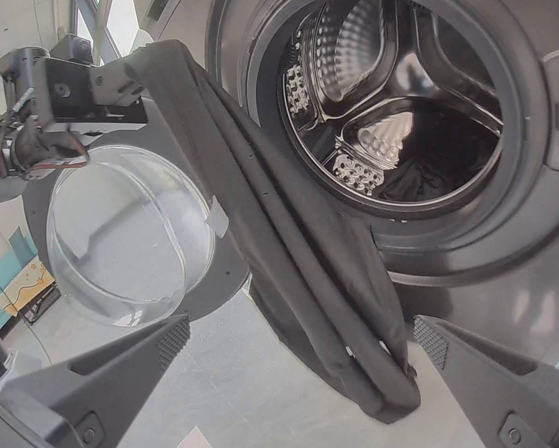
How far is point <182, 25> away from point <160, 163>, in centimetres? about 19.8 centimetres
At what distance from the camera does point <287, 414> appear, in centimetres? about 44.7 centimetres
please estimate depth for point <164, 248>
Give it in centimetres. about 38.5 centimetres
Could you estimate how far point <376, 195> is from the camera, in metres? about 0.463 metres
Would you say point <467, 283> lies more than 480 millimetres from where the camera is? no
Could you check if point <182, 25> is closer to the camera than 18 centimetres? no
